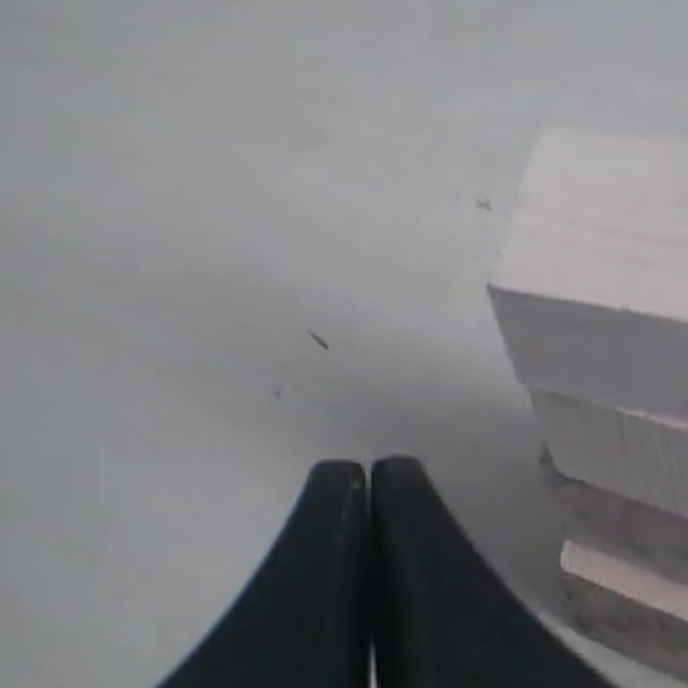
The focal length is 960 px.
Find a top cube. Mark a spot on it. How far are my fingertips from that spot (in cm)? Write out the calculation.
Where the fingertips would meet: pixel (365, 535), depth ≈ 12.0 cm
Top cube: pixel (617, 292), depth ≈ 16.7 cm
Forward = object depth - fingertip depth = 16.7 - 12.0 = 4.7 cm
Right of the fingertips ≈ 4.5 cm
Down from the fingertips ≈ -2.9 cm
Total distance = √(forward² + right² + down²) = √(4.7² + 4.5² + (-2.9)²) = 7.1 cm
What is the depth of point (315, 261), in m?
0.496
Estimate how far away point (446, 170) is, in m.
0.501
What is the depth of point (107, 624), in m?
0.419
